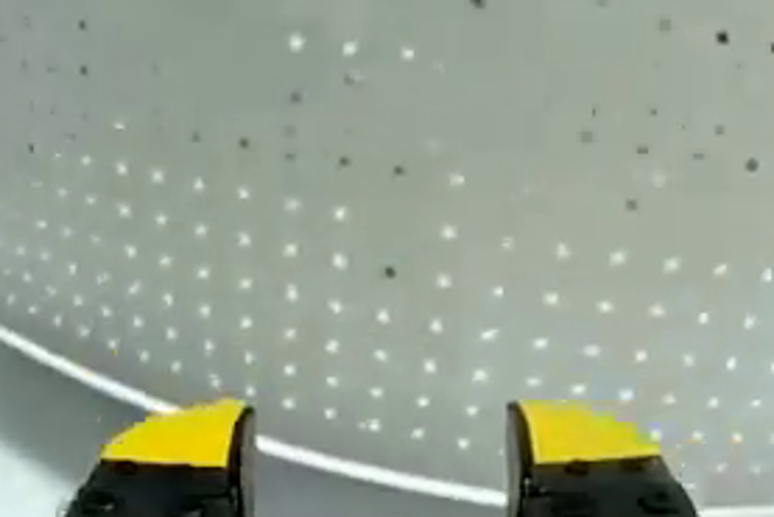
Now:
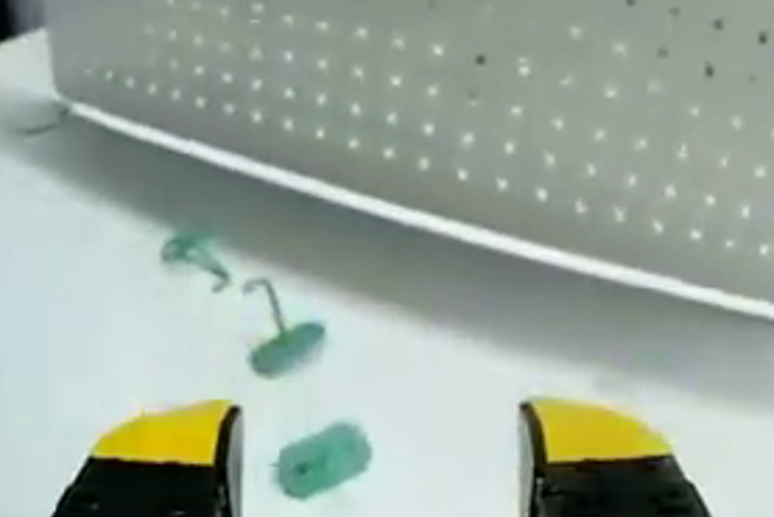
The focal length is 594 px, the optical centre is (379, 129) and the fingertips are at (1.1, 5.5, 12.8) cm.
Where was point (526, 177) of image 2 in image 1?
[452, 394]
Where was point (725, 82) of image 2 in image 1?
[685, 275]
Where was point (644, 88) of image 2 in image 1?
[589, 290]
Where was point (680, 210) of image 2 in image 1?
[637, 412]
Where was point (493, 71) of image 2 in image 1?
[405, 283]
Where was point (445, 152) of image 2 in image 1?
[355, 370]
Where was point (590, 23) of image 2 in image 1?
[521, 225]
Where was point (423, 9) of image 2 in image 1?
[321, 215]
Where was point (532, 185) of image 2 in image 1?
[460, 403]
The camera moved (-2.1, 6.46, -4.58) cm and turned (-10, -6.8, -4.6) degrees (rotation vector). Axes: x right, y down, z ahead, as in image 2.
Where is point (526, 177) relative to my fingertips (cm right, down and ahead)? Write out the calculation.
In image 1: (452, 394)
Lens distortion: too large to triangulate
Depth by eye: about 35.9 cm
Right of the camera: about 9.1 cm
Down from the camera: about 3.0 cm
From the fingertips = (right, down, depth) - fingertips = (9.1, 3.0, 35.9) - (1.1, 5.5, 12.8) = (8.0, -2.5, 23.1) cm
Between the fingers? no
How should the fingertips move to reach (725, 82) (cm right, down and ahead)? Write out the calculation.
In image 1: (685, 275)
Lens distortion: too large to triangulate
Depth by eye: about 28.7 cm
Right of the camera: about 19.0 cm
Down from the camera: about -2.6 cm
From the fingertips = (right, down, depth) - fingertips = (19.0, -2.6, 28.7) - (1.1, 5.5, 12.8) = (17.9, -8.1, 15.9) cm
Between the fingers? no
